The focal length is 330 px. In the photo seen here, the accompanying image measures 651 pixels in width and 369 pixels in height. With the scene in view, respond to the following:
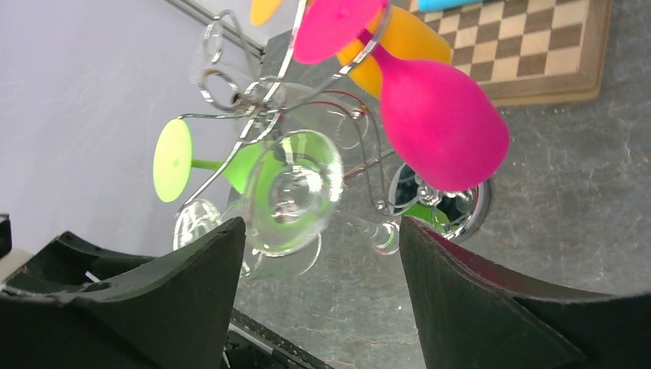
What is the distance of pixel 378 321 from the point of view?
1.620 feet

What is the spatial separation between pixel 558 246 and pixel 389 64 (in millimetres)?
305

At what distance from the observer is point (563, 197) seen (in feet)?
1.233

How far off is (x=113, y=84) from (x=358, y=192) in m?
0.602

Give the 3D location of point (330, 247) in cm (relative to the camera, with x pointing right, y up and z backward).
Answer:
(1.2, -11.1, -59.2)

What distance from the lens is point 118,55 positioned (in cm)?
73.8

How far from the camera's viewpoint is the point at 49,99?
0.655 meters

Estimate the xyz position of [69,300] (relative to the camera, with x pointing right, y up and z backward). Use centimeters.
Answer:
(-3.9, -1.8, -5.0)

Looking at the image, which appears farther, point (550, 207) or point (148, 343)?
point (550, 207)

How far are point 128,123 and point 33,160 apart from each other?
19.1cm

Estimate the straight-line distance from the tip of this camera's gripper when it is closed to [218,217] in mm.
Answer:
116

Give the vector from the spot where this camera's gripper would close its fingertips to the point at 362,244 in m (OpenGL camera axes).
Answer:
(0.065, -0.079, -0.398)

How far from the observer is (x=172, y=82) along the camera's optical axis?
2.710 ft

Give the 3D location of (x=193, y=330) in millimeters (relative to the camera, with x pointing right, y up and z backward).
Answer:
(-36, -40, -92)

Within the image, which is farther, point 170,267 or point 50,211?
point 50,211

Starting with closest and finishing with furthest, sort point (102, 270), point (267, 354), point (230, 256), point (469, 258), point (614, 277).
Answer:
1. point (469, 258)
2. point (230, 256)
3. point (614, 277)
4. point (102, 270)
5. point (267, 354)

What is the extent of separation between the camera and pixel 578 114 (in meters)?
0.385

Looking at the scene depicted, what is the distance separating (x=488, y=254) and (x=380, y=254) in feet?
0.526

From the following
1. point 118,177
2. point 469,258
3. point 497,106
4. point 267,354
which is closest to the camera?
point 469,258

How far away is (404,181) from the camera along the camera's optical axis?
49.7cm

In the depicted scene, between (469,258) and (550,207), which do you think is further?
(550,207)

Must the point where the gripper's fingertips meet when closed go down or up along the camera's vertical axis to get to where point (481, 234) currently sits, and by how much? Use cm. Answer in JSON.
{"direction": "down", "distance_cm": 4.6}

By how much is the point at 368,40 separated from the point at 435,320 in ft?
0.455

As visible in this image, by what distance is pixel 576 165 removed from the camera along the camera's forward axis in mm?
375

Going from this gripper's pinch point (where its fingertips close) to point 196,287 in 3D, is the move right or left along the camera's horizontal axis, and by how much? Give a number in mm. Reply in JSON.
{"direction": "left", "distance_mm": 35}

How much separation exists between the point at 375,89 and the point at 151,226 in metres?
0.710

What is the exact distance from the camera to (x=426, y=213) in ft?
1.514
